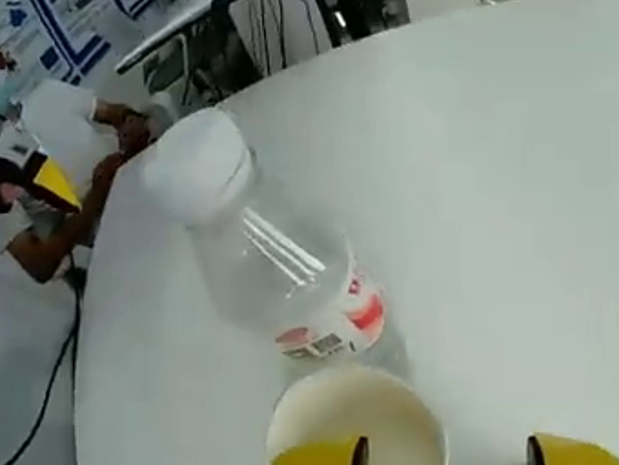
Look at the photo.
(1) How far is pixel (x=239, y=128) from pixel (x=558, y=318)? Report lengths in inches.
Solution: That's roughly 15.8 inches.
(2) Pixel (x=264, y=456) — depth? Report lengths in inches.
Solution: About 8.7 inches.
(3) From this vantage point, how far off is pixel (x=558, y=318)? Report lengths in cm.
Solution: Close to 18.7 centimeters.
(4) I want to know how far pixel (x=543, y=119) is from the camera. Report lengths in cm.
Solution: Depth: 27.9 centimeters.
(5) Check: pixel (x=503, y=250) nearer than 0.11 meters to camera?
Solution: No.
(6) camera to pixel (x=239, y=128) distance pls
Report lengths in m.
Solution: Around 0.461 meters.
